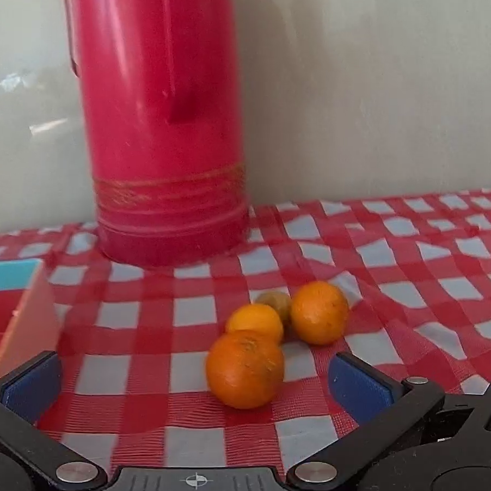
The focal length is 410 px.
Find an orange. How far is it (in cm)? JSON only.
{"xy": [244, 363], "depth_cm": 19.5}
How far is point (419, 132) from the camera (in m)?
0.46
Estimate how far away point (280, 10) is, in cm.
40.2
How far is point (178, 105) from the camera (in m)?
0.28
